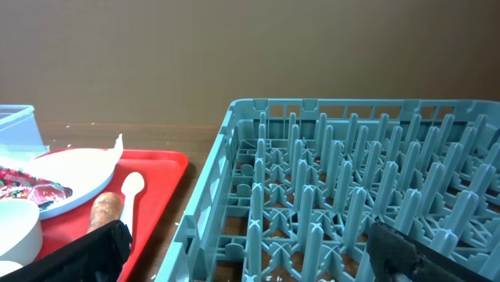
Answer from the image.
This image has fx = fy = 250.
Seen from the wrist camera, the red wrapper is offset from the fingertips by 33.4 centimeters left.
Ignoring sideways offset, the red wrapper is ahead of the fingertips along the gripper's pointing direction by 23.3 centimeters.
